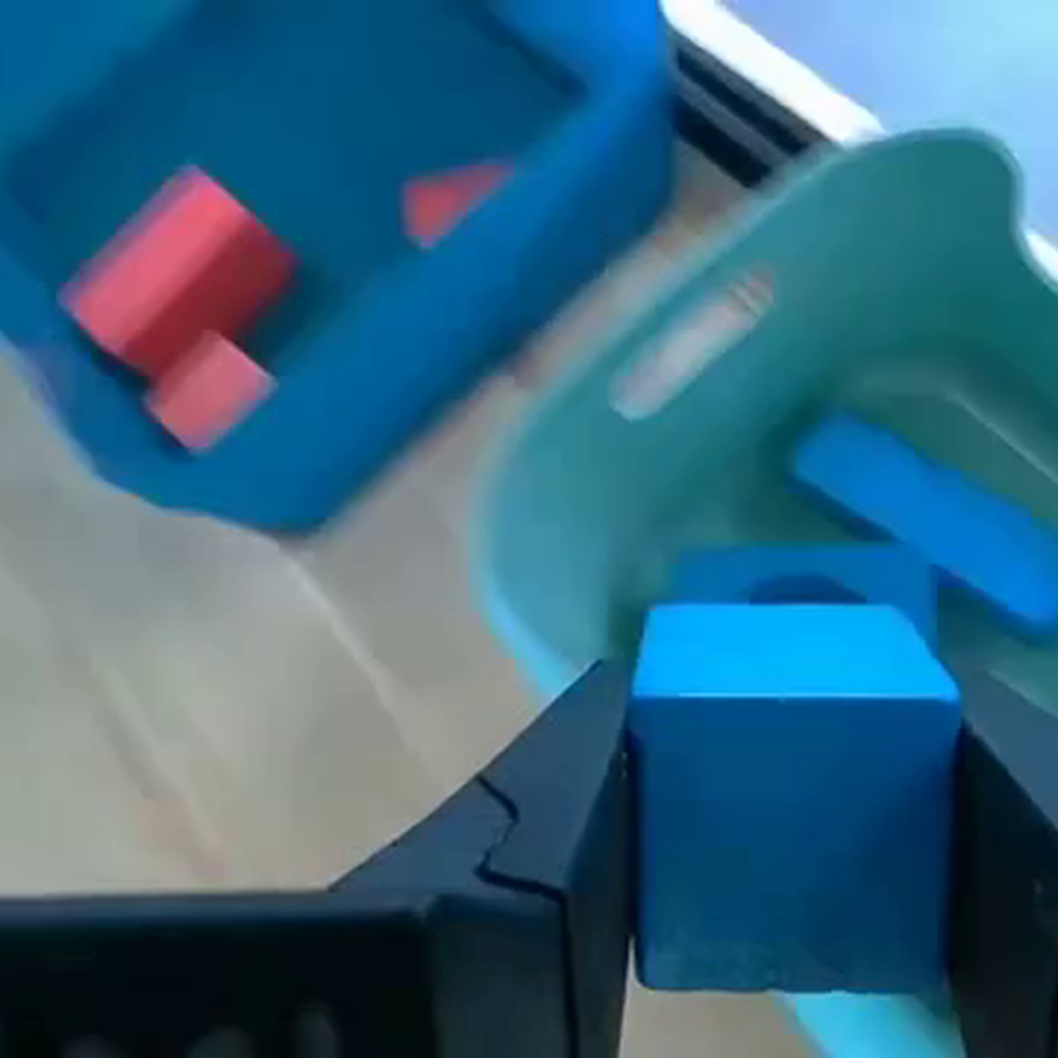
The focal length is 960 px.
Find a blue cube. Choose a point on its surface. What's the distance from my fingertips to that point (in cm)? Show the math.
Where the fingertips would meet: at (765, 695), depth ≈ 10.9 cm
Blue cube: at (794, 777), depth ≈ 8.4 cm
Forward = object depth - fingertip depth = 8.4 - 10.9 = -2.5 cm
Right of the fingertips ≈ 0.0 cm
Down from the fingertips ≈ 0.3 cm
Total distance = sqrt(forward^2 + right^2 + down^2) = sqrt((-2.5)^2 + 0.0^2 + 0.3^2) = 2.5 cm
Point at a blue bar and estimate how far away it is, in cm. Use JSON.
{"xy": [936, 524], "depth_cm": 23.5}
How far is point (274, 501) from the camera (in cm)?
26.4
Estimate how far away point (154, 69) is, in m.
0.38
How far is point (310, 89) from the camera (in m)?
0.36
